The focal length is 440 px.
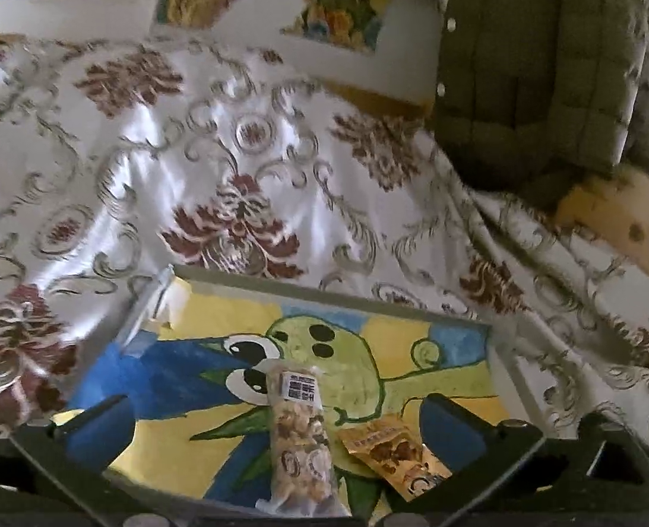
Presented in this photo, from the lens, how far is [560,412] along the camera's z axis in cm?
37.7

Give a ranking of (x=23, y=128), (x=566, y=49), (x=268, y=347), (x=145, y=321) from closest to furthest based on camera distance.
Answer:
(x=145, y=321)
(x=268, y=347)
(x=23, y=128)
(x=566, y=49)

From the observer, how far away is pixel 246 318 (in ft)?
1.362

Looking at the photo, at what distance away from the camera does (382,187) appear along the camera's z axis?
0.617m

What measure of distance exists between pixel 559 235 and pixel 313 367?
1.389 feet

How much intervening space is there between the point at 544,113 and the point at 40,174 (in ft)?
2.514

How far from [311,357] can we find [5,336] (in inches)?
10.38

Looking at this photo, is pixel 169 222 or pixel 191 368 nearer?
pixel 191 368

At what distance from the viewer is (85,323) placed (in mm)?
312

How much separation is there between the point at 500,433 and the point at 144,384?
0.930ft

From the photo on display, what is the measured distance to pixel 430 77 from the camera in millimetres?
1073

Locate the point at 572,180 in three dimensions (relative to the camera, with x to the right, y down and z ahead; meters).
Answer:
(0.423, -0.145, 0.664)

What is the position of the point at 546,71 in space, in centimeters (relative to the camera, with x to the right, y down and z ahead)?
(39.1, -33.5, 65.2)

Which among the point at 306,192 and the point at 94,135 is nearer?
the point at 94,135

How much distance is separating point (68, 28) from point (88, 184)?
2.163ft

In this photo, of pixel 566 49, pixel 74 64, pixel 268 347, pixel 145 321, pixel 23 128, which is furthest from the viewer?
pixel 566 49

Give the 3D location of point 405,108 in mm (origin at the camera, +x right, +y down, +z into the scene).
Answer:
(200, -372, 1013)

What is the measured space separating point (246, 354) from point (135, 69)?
0.457 metres

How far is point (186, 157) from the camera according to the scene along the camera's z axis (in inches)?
20.30

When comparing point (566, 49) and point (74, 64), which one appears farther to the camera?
point (566, 49)

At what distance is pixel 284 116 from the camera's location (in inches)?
24.38

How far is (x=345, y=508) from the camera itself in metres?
0.238

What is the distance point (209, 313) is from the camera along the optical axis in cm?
40.6
